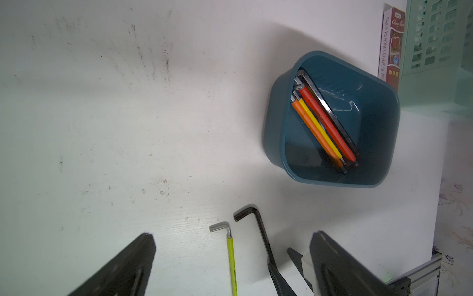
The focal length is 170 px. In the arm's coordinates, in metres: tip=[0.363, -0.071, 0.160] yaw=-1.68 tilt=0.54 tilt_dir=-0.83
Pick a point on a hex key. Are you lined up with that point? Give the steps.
Hex key: pixel (250, 210)
Where the gripper would land: (195, 175)
Gap right in the picture ≈ 0.087 m
Gap up in the picture ≈ -0.061 m
Picture right, in the arm's axes = (cos(yaw), sin(yaw)) = (cos(-1.68), sin(-1.68)) = (-0.109, -0.994)
Picture up, in the arm's axes = (-sin(yaw), cos(yaw)) = (0.994, -0.109)
Move = gap right · picture right + gap up · picture up = 0.087 · (-0.109, -0.994) + (-0.061) · (0.994, -0.109) = (-0.070, -0.080) m
Target = tip + move = (0.363, -0.071) + (-0.070, -0.080) = (0.293, -0.151) m
Distance to move = √((-0.070)² + (-0.080)²) = 0.106 m
Lined up (within 0.02 m)? 0.106 ≥ 0.02, so no
